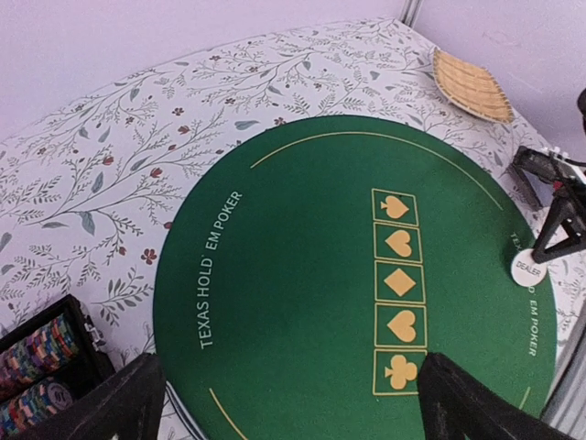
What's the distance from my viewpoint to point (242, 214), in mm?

321 mm

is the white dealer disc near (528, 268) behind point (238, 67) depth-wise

No

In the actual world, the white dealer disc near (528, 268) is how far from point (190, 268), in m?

0.389 m

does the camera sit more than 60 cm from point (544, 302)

No

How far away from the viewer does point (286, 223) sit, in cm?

32.0 cm

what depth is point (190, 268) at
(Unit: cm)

28.6 cm

